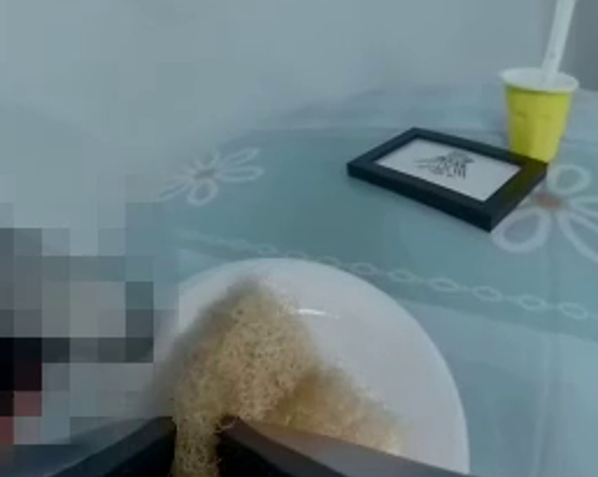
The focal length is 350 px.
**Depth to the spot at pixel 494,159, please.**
Depth: 333 millimeters.

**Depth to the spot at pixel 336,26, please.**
Depth: 641 millimeters.

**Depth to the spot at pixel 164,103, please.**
Depth: 641 millimeters.

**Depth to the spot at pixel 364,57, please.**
Depth: 681 millimeters.

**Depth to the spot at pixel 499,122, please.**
Depth: 419 millimeters.

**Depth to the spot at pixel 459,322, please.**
Depth: 209 millimeters.

